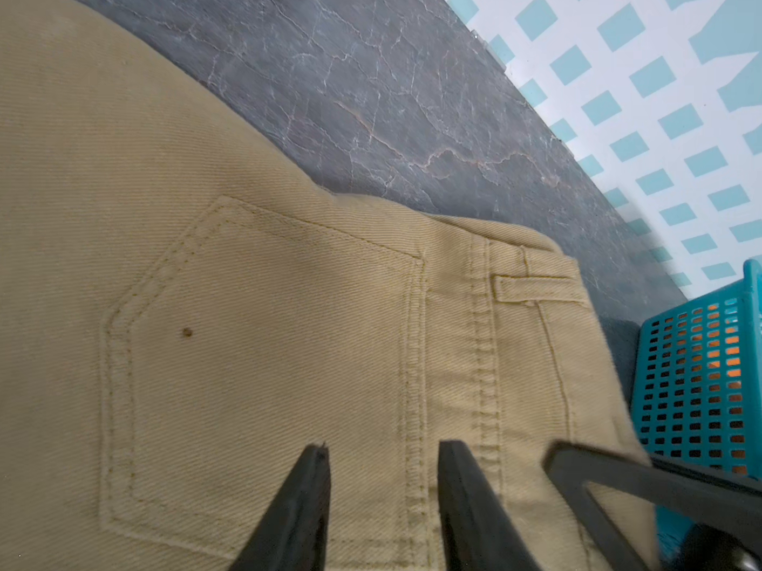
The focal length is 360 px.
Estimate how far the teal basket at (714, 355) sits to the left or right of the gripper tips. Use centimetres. My estimate is 28.7 centimetres right.
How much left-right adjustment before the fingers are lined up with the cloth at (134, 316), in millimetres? Roughly 94 millimetres left.
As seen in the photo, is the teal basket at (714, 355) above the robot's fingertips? Yes.
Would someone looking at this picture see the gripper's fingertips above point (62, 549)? Yes.
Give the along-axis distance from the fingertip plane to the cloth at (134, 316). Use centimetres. The cloth at (134, 316): 5.3 centimetres.
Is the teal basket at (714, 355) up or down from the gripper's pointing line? The gripper should go down.
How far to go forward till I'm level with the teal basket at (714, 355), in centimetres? 18.0 centimetres in the pointing direction.
